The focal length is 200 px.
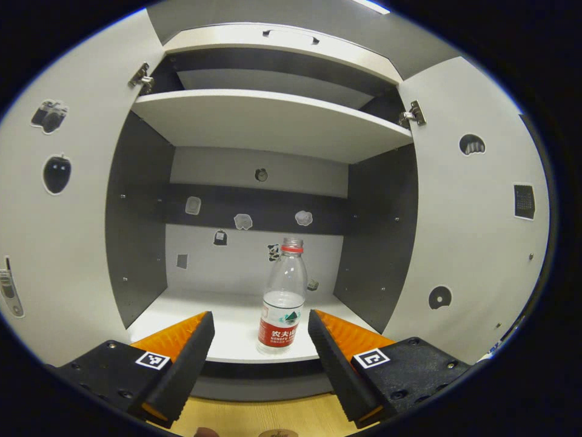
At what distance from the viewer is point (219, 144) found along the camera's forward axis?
41.0 cm

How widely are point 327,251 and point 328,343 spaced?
44.5cm

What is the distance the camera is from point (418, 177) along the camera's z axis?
270 mm

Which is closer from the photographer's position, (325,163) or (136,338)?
(136,338)

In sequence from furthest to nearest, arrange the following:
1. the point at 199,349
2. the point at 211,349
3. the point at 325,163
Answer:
the point at 325,163
the point at 211,349
the point at 199,349

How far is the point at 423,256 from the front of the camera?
0.250 m

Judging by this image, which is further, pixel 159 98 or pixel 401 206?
pixel 401 206

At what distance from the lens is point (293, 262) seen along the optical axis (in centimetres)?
25.8

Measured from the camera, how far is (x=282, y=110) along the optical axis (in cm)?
25.0

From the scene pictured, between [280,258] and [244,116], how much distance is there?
25.9cm

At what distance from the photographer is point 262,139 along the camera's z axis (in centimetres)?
38.2

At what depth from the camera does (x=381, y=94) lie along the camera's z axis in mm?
327

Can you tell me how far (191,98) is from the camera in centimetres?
19.3

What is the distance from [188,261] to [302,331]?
33.7 centimetres

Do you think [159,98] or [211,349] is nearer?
[159,98]

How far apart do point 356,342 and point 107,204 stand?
0.317 metres

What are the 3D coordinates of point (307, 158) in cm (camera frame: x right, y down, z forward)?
(4.9, -18.5, 50.4)

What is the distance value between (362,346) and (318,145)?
41.5cm

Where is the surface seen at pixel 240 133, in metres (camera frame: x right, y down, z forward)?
(-0.096, -0.196, 0.350)

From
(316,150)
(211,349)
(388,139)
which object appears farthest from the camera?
(316,150)

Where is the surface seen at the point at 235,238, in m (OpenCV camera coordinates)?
(-0.137, 0.056, 0.465)

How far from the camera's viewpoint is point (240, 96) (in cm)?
20.5

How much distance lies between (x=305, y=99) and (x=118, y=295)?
43.9 cm
